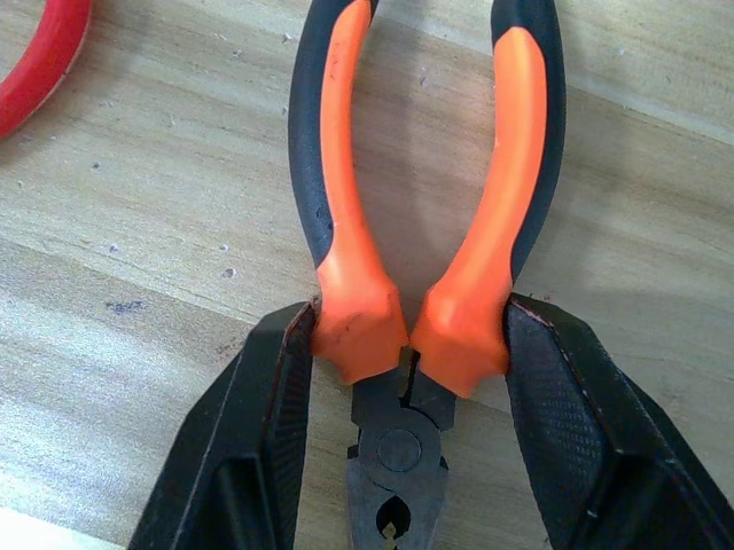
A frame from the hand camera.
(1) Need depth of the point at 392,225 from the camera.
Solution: That's 4.2 in.
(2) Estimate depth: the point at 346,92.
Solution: I'd estimate 3.5 in.
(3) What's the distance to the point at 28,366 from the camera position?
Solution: It's 4.1 in away.
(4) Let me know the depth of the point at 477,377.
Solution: Somewhere near 3.6 in.
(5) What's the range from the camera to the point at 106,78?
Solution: About 4.2 in.
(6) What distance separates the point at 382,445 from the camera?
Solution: 3.6 in from the camera.
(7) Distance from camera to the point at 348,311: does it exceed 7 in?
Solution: No.
